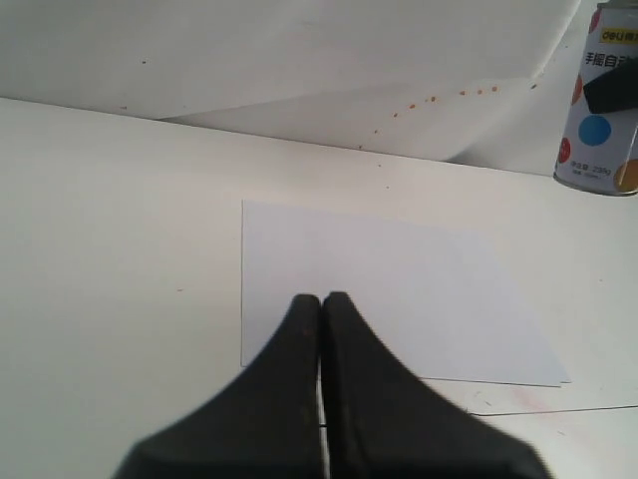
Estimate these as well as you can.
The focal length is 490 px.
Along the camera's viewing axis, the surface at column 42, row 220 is 44.6 centimeters out.
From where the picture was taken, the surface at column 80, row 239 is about 44.1 centimeters away.
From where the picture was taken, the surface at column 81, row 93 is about 58.6 centimeters away.
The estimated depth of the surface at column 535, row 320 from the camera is 53.2 centimeters.
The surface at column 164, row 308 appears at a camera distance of 40.9 centimeters.
